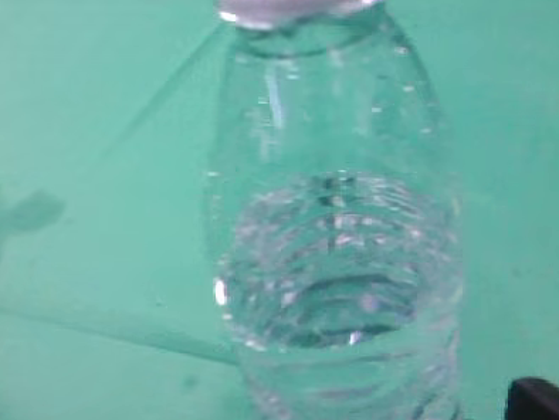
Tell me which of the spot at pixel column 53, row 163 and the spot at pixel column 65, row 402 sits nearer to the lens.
The spot at pixel column 65, row 402
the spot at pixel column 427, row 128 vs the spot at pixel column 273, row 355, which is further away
The spot at pixel column 427, row 128
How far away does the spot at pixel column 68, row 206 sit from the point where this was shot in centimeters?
36.7 cm
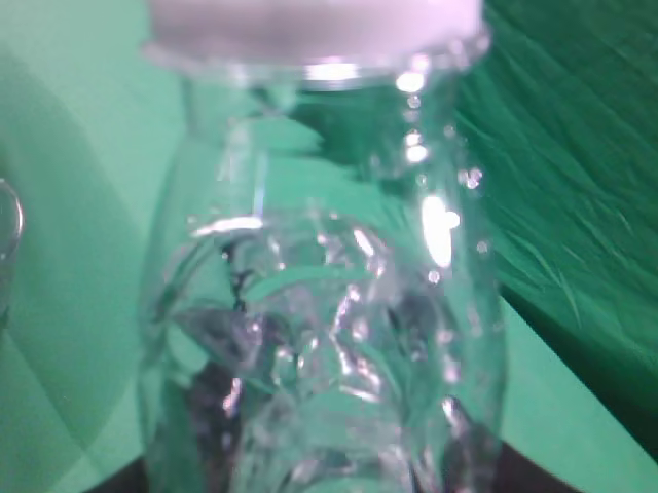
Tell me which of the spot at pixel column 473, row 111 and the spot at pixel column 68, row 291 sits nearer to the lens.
The spot at pixel column 68, row 291
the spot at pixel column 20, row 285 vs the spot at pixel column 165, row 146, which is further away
The spot at pixel column 165, row 146
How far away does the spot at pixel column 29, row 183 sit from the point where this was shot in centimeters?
35.0 cm
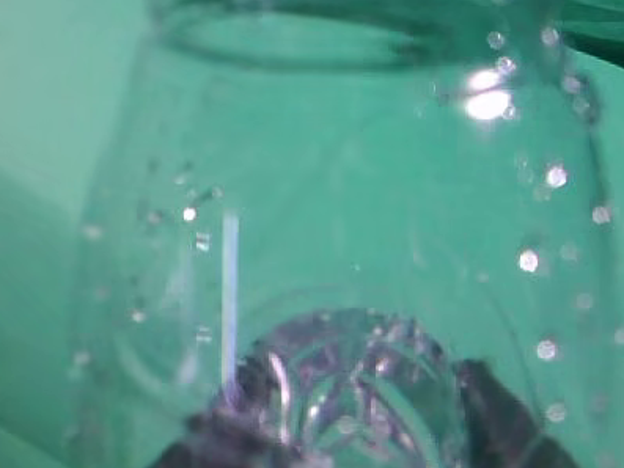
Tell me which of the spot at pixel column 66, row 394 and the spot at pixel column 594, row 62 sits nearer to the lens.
The spot at pixel column 66, row 394
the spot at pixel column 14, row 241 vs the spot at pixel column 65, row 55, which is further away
The spot at pixel column 65, row 55
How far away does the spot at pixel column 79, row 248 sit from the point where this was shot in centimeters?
40.1 cm
